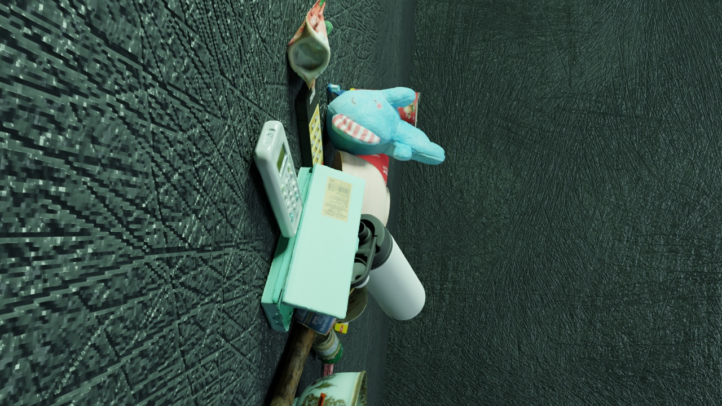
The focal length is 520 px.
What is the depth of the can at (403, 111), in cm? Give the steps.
Edges: (349, 89), (419, 97)
Real size: about 12.3 cm
Size in the image = sqrt((419 - 349)^2 + (97 - 89)^2) = 70 px
Depth = focal length * real size / size in the image = 520 * 12.3 / 70 = 91.4 cm
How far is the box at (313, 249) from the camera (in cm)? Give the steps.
Edges: (317, 164), (289, 328)
Real size: about 18.4 cm
Size in the image = sqrt((317 - 289)^2 + (328 - 164)^2) = 166 px
Depth = focal length * real size / size in the image = 520 * 18.4 / 166 = 57.6 cm
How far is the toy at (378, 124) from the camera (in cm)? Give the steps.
Edges: (331, 142), (444, 150)
Real size: about 16.0 cm
Size in the image = sqrt((444 - 331)^2 + (150 - 142)^2) = 113 px
Depth = focal length * real size / size in the image = 520 * 16.0 / 113 = 73.6 cm
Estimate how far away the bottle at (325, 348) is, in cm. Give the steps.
Edges: (317, 334), (333, 363)
Real size: about 4.9 cm
Size in the image = sqrt((333 - 317)^2 + (363 - 334)^2) = 33 px
Depth = focal length * real size / size in the image = 520 * 4.9 / 33 = 77.2 cm
